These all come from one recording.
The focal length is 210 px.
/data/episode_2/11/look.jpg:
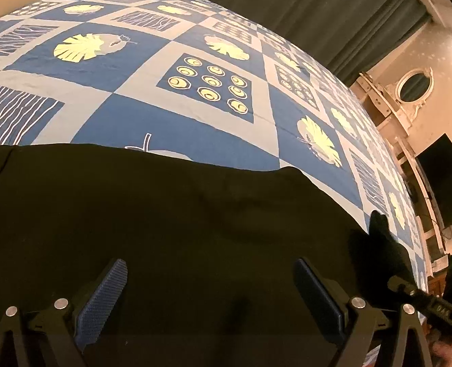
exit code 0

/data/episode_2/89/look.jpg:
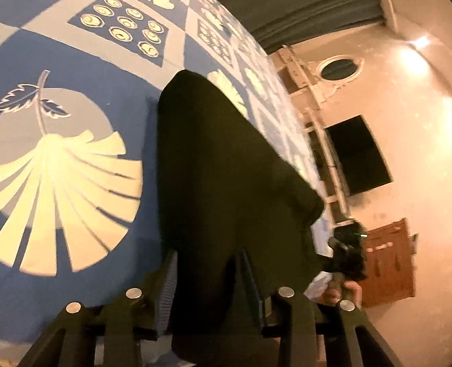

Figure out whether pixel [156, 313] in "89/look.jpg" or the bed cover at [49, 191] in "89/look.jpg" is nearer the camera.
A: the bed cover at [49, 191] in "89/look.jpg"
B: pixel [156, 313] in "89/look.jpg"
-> B
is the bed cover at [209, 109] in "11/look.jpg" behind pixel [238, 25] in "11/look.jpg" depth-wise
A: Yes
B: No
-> B
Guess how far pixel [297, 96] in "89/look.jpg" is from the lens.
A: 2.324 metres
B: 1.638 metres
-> A
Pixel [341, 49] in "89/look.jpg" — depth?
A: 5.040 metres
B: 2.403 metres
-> B
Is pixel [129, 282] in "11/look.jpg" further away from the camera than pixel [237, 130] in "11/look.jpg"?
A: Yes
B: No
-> B
